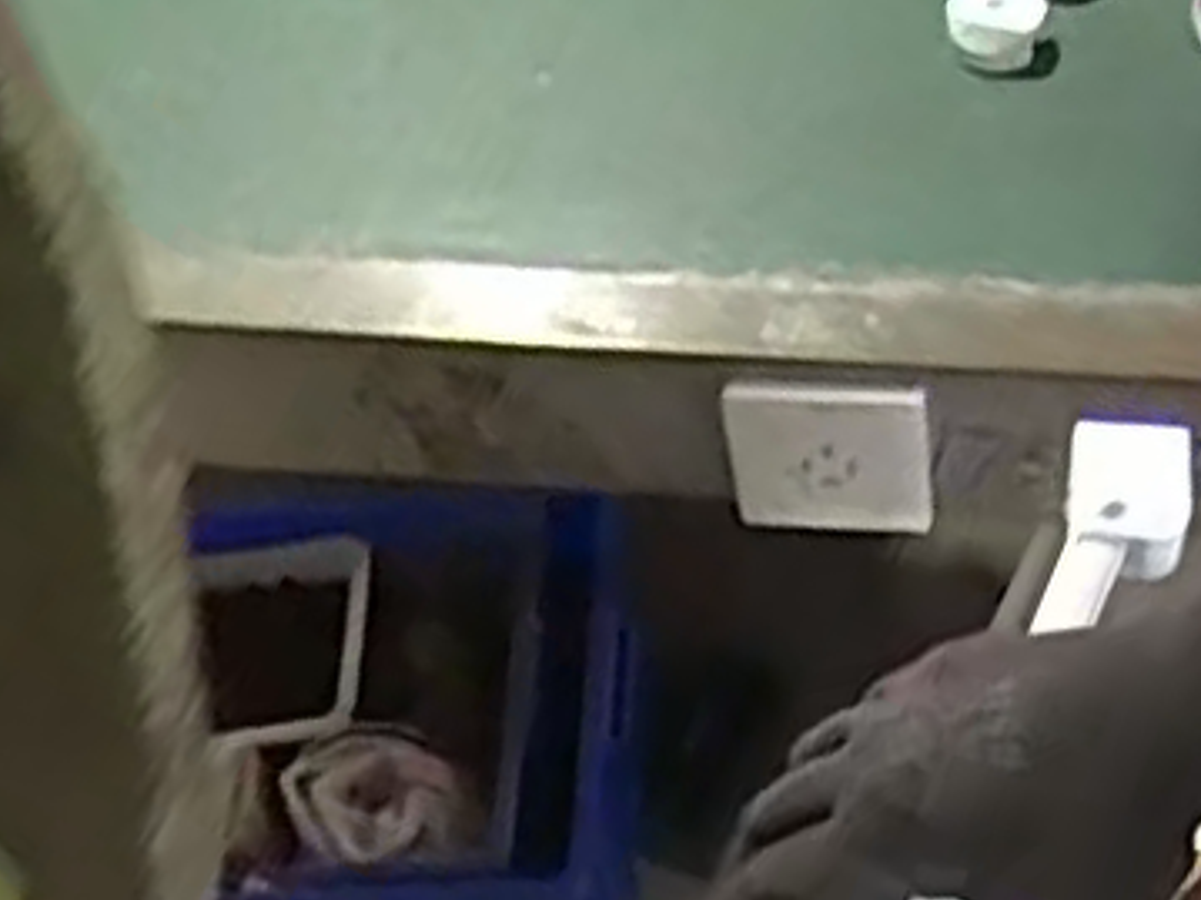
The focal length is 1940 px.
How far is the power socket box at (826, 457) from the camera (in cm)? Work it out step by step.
Endpoints: (725, 456), (932, 456)
Physical size ≈ 9.3 cm
Size in the image = 932 - 725 = 207 px
Distance = focal length × physical size / size in the image = 1940 × 9.3 / 207 = 87.2 cm
